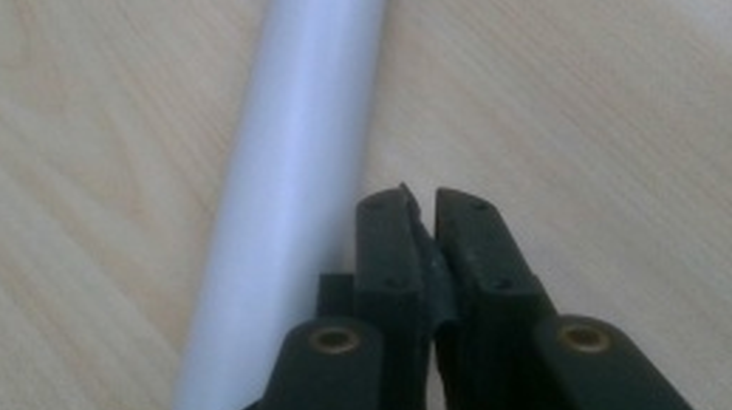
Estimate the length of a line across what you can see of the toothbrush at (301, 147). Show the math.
True size: about 2.6 cm
Edges: (239, 133), (360, 161)
Size in the image = sqrt((360 - 239)^2 + (161 - 133)^2) = 124 px
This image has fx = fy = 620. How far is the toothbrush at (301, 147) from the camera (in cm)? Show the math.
Distance = focal length * true size / size in the image = 620 * 2.6 / 124 = 13.0 cm
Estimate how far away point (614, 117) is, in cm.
14.1
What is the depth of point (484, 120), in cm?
14.0
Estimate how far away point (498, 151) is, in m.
0.14
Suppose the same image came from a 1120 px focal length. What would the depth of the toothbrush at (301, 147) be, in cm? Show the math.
Distance = focal length * true size / size in the image = 1120 * 2.6 / 124 = 23.5 cm
